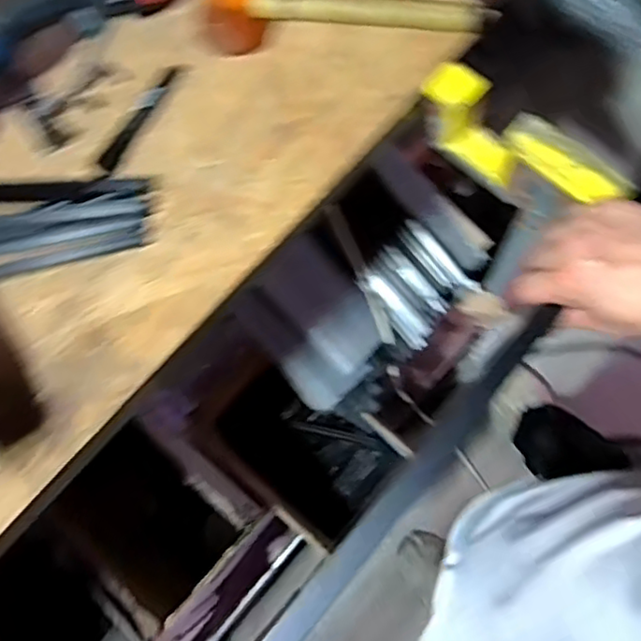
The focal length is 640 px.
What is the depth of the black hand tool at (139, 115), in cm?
68.0
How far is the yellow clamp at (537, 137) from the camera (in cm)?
71.5
